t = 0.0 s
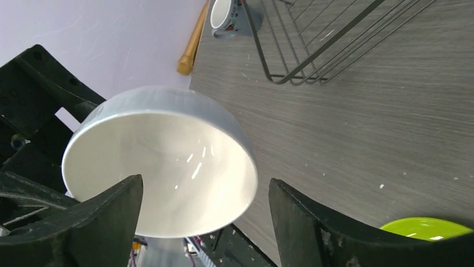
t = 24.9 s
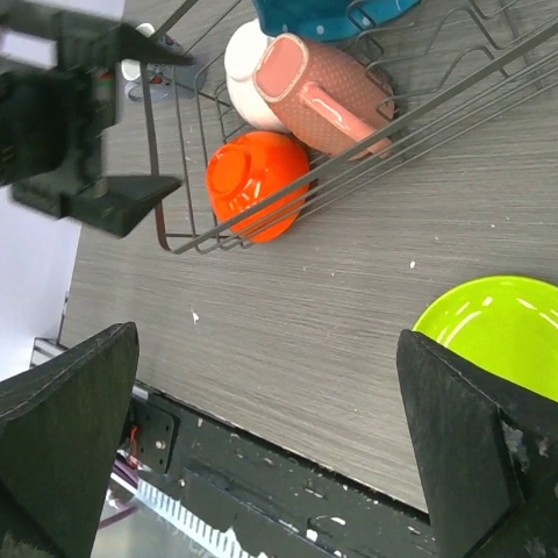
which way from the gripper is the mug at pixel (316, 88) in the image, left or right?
Right

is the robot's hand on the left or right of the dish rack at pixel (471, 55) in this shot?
Left

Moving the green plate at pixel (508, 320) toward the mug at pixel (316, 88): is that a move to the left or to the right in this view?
Left

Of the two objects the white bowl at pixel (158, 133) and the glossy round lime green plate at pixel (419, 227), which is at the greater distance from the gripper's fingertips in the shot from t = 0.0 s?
The glossy round lime green plate

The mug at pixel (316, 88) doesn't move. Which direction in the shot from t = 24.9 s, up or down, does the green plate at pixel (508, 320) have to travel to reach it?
Up

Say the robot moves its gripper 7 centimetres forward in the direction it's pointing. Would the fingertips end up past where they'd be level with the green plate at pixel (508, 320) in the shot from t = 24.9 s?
No

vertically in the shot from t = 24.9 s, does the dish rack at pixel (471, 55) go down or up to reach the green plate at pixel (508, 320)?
Down

